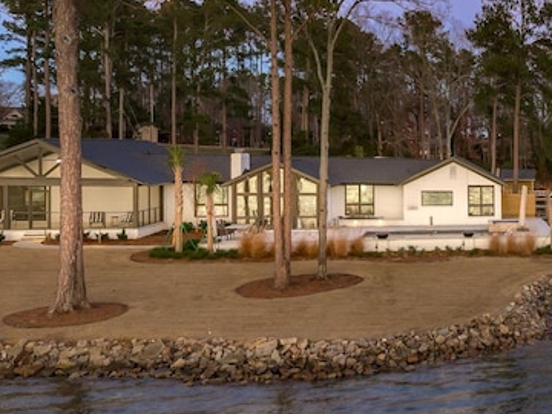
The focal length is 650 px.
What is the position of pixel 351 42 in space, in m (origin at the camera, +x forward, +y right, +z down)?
(53.05, 6.20, -13.51)

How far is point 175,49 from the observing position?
46.4 m

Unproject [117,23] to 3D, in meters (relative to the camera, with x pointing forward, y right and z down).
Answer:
(47.99, -11.84, -13.68)

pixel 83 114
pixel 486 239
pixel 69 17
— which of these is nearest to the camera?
pixel 69 17

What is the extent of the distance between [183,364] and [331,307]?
187 inches

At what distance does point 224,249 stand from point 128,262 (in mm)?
3737

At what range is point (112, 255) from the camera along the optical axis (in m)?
24.7

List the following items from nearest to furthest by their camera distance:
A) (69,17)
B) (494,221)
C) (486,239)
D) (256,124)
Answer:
(69,17), (486,239), (494,221), (256,124)

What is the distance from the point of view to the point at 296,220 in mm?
30355

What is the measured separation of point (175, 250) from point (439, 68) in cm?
3380

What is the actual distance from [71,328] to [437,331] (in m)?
7.75

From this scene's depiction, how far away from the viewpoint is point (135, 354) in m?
12.5

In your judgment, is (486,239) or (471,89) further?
(471,89)

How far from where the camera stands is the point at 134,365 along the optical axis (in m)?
12.3

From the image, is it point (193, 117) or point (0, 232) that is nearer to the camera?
point (0, 232)

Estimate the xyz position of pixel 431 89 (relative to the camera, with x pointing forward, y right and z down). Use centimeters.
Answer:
(4748, 1132, -857)

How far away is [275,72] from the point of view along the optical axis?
1683 cm

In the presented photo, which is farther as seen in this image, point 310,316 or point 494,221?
point 494,221

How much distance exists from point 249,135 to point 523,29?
37449 millimetres

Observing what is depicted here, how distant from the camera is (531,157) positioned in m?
68.2

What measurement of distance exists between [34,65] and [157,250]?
97.3 ft

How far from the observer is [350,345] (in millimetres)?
12700

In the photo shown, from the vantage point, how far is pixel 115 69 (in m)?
47.8
